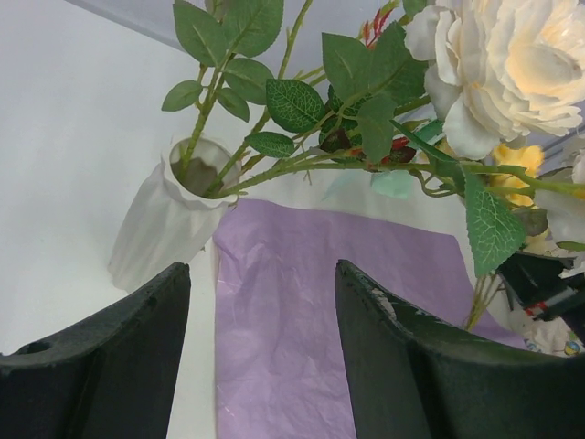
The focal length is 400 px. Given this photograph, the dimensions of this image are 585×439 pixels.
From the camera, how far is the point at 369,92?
0.214 meters

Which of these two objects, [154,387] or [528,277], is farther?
[528,277]

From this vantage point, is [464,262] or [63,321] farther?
[464,262]

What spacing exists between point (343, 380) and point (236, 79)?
45.4 cm

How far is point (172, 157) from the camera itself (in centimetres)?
31.6

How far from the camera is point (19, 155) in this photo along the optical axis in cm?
46.6

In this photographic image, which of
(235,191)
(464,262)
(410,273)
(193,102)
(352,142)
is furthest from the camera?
(464,262)

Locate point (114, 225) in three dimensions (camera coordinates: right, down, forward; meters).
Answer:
(-0.228, 0.008, 0.491)

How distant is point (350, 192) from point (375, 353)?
667mm

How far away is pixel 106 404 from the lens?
0.069 metres

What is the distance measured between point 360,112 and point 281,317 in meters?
0.392

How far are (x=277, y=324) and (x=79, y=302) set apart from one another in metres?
0.253

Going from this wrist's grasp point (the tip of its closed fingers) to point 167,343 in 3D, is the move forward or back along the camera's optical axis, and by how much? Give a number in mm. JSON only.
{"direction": "back", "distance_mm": 38}

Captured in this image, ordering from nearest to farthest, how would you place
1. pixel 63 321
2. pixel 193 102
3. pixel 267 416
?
1. pixel 193 102
2. pixel 63 321
3. pixel 267 416

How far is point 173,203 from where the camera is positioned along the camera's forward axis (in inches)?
12.17

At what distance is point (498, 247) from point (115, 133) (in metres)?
0.531

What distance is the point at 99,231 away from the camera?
47.8 cm

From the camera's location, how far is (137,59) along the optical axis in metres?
0.629

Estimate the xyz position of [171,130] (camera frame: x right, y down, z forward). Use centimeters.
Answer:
(-18.9, -13.8, 60.2)

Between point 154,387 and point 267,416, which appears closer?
point 154,387

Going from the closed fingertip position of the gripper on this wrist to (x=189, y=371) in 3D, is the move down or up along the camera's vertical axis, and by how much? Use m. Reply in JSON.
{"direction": "down", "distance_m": 0.163}

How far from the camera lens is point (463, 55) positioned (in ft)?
0.493

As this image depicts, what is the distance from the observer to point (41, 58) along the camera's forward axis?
21.18 inches

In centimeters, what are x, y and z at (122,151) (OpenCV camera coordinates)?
(-24.0, -9.6, 54.3)

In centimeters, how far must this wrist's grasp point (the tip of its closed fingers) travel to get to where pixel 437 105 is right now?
9.7

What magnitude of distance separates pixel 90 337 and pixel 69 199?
466 mm

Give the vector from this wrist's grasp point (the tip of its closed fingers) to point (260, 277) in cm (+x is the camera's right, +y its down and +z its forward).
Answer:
(-3.5, 6.4, 41.3)
